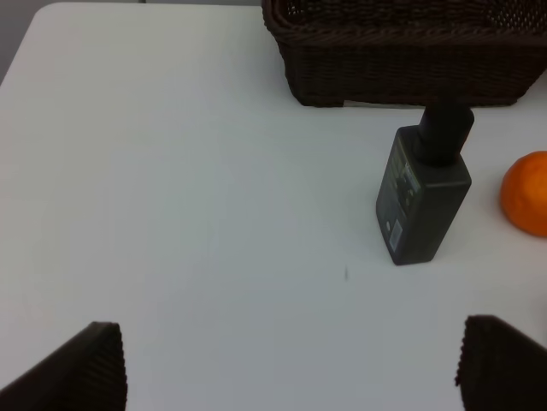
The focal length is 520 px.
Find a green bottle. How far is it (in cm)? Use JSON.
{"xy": [423, 194], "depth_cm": 35.9}
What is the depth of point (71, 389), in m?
0.089
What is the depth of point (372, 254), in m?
0.441
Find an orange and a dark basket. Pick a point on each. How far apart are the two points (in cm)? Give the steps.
Orange: at (528, 193), depth ≈ 43.4 cm
Dark basket: at (402, 52), depth ≈ 47.3 cm
Gap across the image ≈ 15.9 cm
Depth gap = 47.3 − 43.4 = 3.9 cm
Distance = √(gap across the image² + depth gap²) = √(15.9² + 3.9²) = 16.4 cm
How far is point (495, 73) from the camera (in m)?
0.497
